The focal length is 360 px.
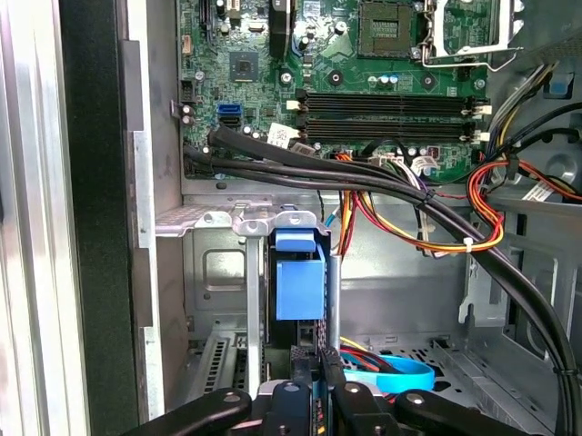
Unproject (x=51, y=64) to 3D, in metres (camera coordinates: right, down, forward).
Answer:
(-0.083, -0.054, 0.123)

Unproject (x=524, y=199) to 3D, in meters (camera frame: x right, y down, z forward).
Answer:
(0.160, -0.016, 0.244)

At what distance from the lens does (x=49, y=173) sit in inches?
5.00

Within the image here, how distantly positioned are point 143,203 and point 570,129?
13.87 inches

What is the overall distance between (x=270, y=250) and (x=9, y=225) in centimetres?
9.8

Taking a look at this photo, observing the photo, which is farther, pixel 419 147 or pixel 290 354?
pixel 419 147

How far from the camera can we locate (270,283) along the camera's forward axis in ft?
0.525

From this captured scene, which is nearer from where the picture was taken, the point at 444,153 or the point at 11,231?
the point at 11,231

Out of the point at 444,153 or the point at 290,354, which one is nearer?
the point at 290,354

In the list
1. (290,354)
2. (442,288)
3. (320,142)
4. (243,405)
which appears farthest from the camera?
(442,288)

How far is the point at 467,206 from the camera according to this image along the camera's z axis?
12.11 inches

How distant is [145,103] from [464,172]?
0.260 metres

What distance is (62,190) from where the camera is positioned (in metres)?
0.128

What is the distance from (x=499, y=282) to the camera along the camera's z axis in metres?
0.221

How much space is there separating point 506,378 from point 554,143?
20.5 cm

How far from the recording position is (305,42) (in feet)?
0.881

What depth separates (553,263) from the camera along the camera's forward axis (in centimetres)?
22.6

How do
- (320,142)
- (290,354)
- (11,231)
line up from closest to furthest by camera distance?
(11,231)
(290,354)
(320,142)

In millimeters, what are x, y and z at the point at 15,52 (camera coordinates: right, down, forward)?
(-94, -58, 121)

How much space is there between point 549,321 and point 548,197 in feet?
0.418

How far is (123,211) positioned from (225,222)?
3.9cm

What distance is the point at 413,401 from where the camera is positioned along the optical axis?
104mm

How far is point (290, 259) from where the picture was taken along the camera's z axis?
0.516 ft
